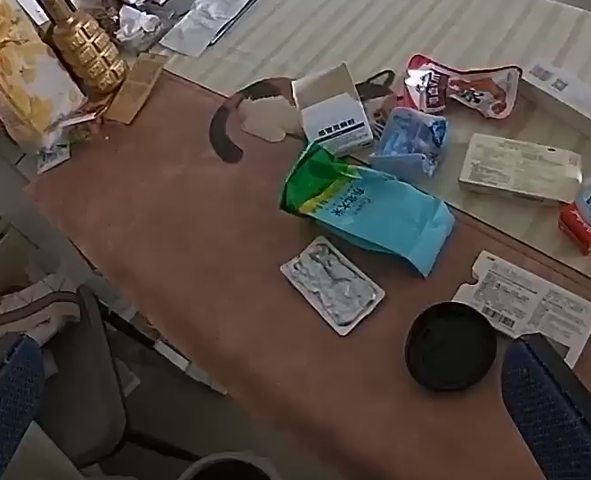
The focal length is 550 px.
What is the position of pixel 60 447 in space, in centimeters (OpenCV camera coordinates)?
(-42.2, 39.1, 89.2)

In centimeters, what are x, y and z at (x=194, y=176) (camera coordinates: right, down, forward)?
(-13.6, -8.4, 72.8)

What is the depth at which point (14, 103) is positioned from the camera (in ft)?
2.526

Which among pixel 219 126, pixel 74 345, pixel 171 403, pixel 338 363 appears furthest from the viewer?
pixel 171 403

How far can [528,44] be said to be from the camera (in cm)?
66.0

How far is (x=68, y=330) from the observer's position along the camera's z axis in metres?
1.021

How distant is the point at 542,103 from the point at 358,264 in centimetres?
29.4

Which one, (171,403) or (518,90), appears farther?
(171,403)

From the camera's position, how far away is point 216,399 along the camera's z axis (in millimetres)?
1327

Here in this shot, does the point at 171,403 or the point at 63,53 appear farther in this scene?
the point at 171,403

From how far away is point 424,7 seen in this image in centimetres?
76.0

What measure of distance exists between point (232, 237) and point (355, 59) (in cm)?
31.3

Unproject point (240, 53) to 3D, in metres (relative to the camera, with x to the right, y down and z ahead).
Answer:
(-0.087, -0.294, 0.834)

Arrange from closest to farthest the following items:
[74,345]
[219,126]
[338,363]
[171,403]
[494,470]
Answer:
[494,470] < [338,363] < [219,126] < [74,345] < [171,403]

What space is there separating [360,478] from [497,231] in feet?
0.937

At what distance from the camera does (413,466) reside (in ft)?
1.513

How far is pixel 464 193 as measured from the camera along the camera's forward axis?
585mm

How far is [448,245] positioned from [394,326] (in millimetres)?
103

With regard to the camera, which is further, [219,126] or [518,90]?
[219,126]

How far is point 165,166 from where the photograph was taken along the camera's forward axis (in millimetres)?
755

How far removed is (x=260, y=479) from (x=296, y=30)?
814 millimetres

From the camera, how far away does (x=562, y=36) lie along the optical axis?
2.125ft

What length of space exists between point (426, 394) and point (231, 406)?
90.1cm
